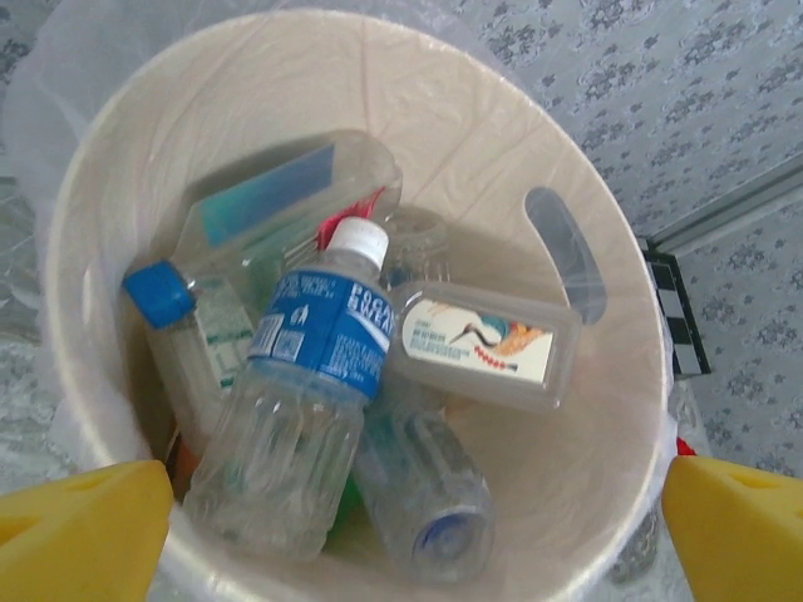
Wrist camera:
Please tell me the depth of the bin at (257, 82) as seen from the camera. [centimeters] About 23.4 centimeters from the camera.
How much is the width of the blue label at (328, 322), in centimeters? Approximately 5.7 centimeters.
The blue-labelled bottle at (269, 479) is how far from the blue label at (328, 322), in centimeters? Roughly 6.8 centimeters in a straight line.
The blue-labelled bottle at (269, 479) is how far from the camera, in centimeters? It's about 19.0 centimeters away.
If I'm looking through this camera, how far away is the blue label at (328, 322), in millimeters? Around 216 millimeters.
